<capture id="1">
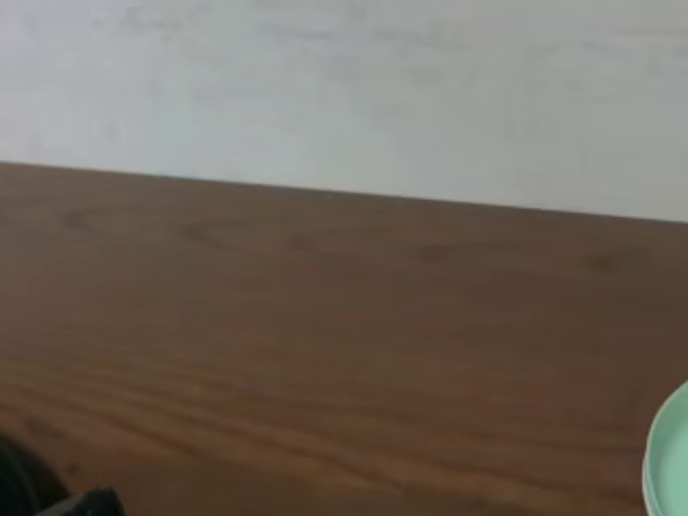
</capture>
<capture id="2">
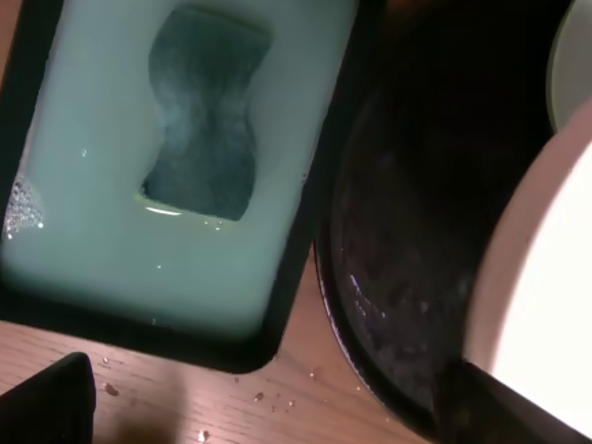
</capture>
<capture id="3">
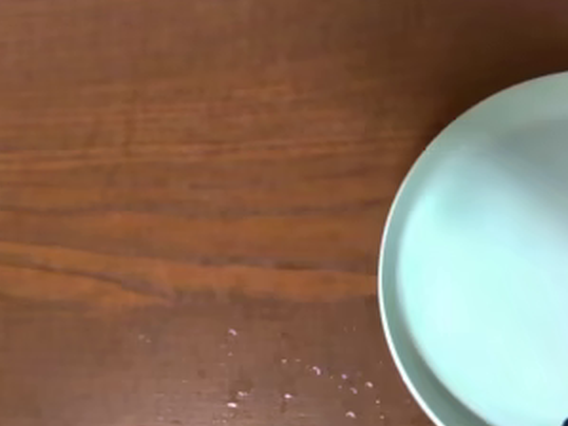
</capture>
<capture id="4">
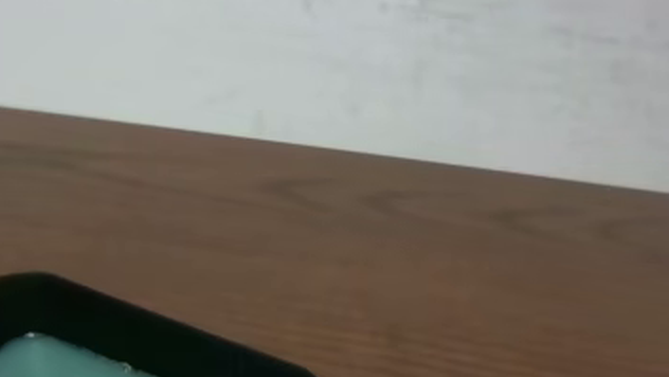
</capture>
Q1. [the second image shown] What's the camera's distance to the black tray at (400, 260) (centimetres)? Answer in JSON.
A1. {"value_cm": 31.9}

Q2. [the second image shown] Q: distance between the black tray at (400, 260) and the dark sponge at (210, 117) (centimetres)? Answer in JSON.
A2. {"value_cm": 16.3}

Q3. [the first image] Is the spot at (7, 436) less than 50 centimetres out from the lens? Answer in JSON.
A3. {"value": true}

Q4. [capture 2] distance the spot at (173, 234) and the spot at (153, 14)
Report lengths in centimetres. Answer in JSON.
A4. {"value_cm": 13.7}

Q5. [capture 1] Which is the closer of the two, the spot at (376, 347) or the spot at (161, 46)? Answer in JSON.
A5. {"value": "spot at (376, 347)"}

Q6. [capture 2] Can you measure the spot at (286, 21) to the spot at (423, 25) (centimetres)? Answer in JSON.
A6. {"value_cm": 9.3}

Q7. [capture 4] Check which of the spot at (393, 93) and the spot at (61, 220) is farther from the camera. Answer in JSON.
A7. {"value": "spot at (393, 93)"}

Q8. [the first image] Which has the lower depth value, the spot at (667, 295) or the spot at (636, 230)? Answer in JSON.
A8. {"value": "spot at (667, 295)"}

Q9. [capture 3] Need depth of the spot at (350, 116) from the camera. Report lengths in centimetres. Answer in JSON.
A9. {"value_cm": 33.4}

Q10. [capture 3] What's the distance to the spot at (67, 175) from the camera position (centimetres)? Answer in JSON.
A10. {"value_cm": 34.9}

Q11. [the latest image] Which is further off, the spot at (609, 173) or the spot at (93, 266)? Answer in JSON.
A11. {"value": "spot at (609, 173)"}

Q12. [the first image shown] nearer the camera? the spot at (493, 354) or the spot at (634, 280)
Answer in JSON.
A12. {"value": "spot at (493, 354)"}

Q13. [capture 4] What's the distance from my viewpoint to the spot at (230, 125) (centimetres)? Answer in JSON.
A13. {"value_cm": 60.5}

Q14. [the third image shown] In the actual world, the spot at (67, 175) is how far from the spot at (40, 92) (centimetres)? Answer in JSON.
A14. {"value_cm": 5.6}

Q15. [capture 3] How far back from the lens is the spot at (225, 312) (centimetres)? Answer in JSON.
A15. {"value_cm": 32.2}

